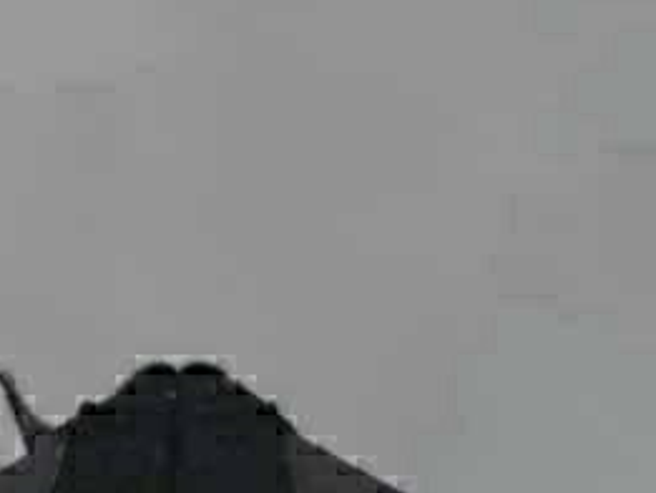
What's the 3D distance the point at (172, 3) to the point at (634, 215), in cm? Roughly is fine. 24 cm
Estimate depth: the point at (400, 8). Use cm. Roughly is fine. 71 cm
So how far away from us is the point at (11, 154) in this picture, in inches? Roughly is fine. 33 in
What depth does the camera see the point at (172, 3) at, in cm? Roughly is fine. 76 cm
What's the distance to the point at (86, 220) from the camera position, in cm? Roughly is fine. 84 cm
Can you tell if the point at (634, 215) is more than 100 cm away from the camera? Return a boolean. false
